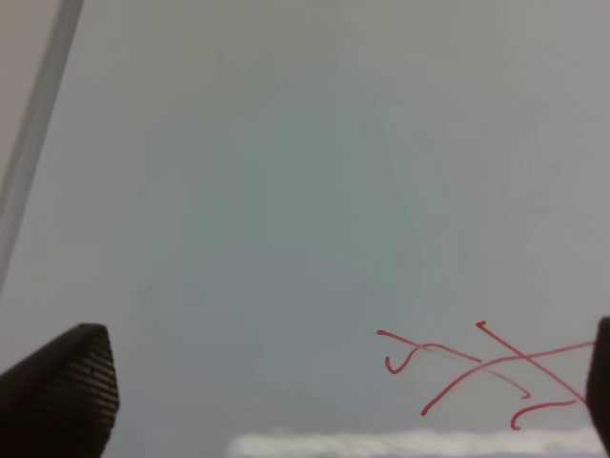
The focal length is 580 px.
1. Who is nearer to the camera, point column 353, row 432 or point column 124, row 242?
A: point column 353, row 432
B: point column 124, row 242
A: point column 353, row 432
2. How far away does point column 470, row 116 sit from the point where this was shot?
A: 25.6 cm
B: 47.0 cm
B: 47.0 cm
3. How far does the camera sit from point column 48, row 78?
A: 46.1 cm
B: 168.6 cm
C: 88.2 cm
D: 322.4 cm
A: 46.1 cm
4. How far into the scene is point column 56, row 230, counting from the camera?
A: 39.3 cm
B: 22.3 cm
A: 39.3 cm
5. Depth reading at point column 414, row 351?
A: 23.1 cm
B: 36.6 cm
B: 36.6 cm
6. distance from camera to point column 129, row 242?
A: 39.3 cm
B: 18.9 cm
A: 39.3 cm
